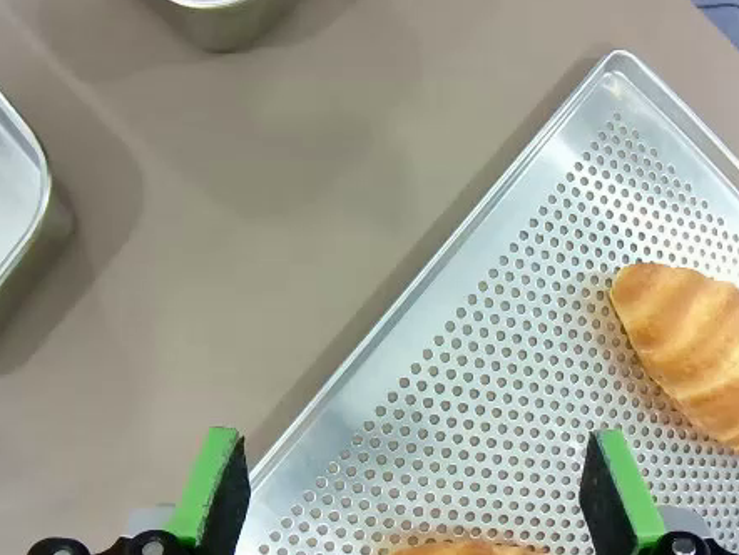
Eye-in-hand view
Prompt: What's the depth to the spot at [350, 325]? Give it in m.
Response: ~0.265m

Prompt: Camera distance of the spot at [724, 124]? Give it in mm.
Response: ~305mm

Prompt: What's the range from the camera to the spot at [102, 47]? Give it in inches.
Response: ~10.5in

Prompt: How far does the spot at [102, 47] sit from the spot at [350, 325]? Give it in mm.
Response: ~182mm

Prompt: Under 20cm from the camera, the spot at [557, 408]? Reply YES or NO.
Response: NO

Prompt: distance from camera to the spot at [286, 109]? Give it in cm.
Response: ~27.4cm

